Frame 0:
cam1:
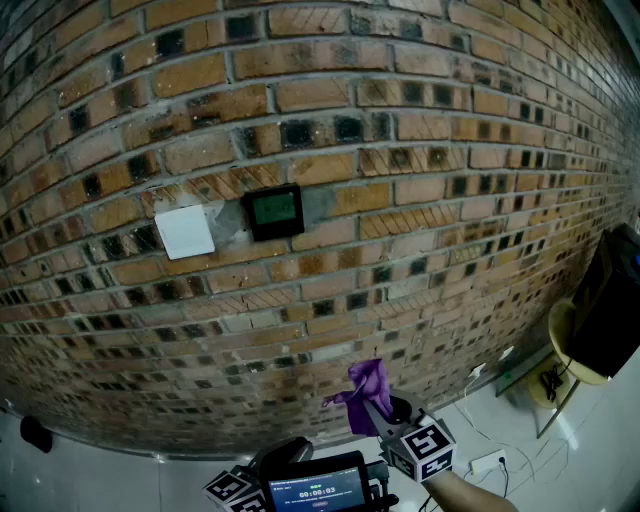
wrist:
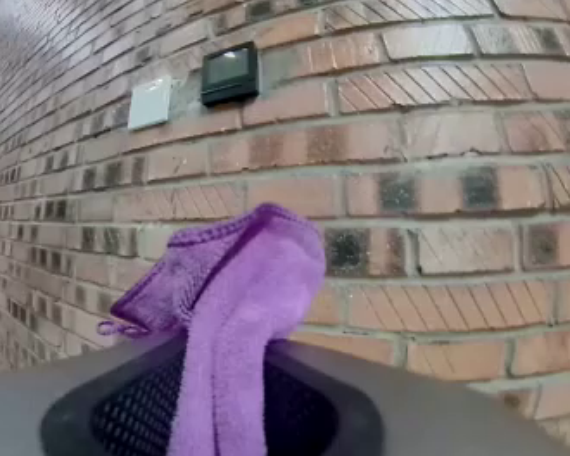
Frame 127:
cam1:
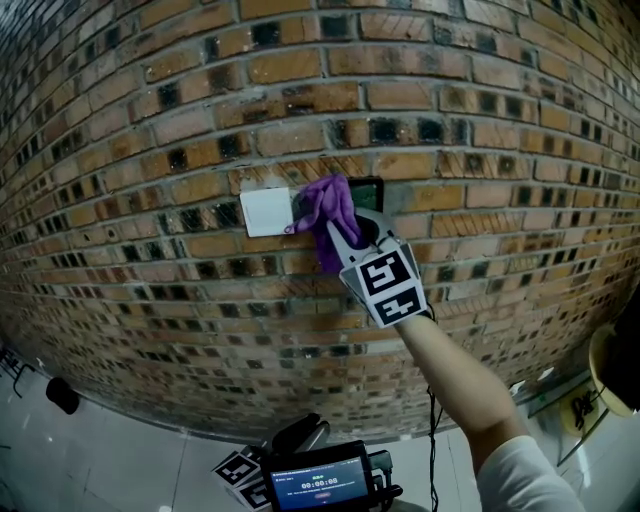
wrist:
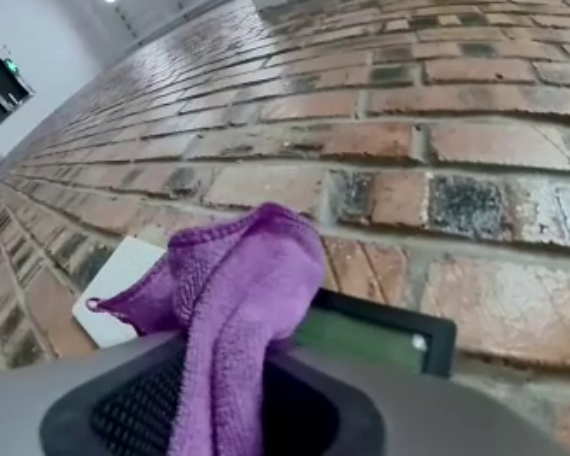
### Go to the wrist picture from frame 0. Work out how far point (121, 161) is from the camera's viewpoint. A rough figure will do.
40cm

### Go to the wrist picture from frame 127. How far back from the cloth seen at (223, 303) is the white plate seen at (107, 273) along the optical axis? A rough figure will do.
10cm

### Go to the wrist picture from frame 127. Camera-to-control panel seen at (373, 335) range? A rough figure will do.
11cm

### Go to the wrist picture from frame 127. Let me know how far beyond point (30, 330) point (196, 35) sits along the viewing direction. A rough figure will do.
90cm

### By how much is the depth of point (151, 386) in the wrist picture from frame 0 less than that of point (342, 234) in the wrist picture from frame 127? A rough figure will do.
10cm

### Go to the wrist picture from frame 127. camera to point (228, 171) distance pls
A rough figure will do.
24cm

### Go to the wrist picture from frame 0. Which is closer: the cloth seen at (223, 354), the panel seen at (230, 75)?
the cloth

